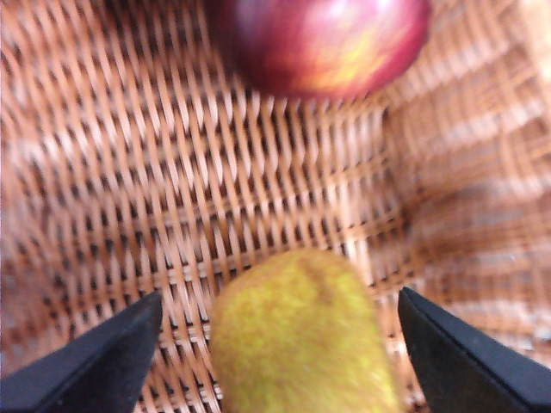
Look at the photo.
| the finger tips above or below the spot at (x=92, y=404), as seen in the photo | above |
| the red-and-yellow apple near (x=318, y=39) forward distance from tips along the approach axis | 0.6 cm |
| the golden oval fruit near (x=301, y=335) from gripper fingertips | 2.5 cm |
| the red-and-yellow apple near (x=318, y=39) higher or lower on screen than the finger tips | higher |
